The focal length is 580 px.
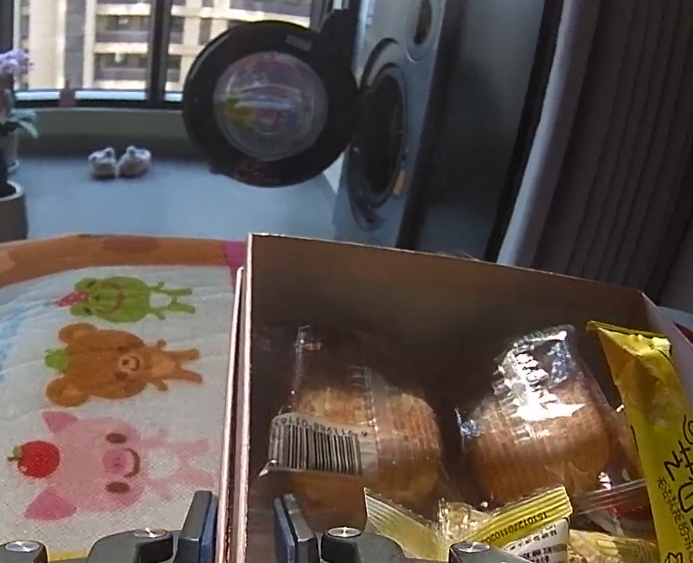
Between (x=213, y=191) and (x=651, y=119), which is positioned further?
(x=213, y=191)

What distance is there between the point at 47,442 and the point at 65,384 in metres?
0.037

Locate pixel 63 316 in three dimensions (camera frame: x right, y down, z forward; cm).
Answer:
(-14.1, 1.5, 26.8)

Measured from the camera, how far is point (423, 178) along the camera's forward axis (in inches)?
49.32

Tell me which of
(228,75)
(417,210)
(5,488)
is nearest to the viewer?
(5,488)

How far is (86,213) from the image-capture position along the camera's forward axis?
1727mm

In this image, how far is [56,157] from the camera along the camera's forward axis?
84.39 inches

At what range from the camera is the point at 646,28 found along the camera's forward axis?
2.318ft

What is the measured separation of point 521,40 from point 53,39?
2112mm

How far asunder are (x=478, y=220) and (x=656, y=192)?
1.055 feet

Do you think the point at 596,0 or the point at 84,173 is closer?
the point at 596,0

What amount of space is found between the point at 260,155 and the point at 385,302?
5.100 feet

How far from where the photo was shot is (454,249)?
1.103 metres

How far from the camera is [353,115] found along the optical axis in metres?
1.690

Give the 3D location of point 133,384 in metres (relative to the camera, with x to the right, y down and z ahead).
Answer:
(-0.090, 0.043, 0.235)

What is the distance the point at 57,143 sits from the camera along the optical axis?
2.207 meters

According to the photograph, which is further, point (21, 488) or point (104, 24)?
point (104, 24)

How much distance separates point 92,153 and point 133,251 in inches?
84.55

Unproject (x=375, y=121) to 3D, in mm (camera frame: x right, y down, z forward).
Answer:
(90, -440, 1568)

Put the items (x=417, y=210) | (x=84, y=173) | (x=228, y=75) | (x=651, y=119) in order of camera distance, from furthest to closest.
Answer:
(x=84, y=173)
(x=228, y=75)
(x=417, y=210)
(x=651, y=119)

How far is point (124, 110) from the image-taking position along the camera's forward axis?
226.3 cm

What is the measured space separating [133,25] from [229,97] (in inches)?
39.61

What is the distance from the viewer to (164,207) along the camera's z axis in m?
1.841
